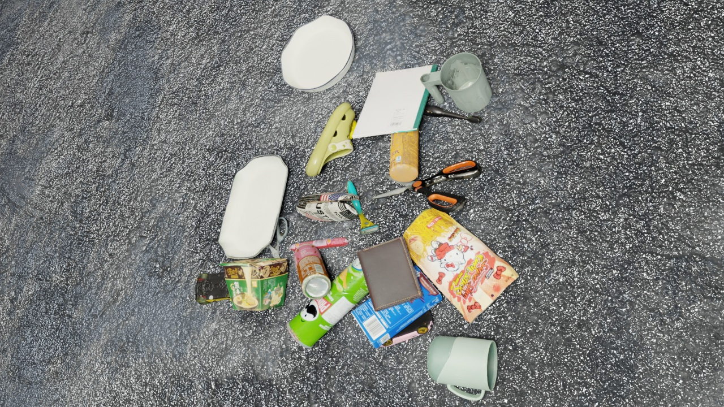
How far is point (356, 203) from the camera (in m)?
1.103
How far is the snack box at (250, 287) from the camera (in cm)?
112.7
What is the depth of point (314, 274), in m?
1.036
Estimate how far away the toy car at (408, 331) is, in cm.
99.0
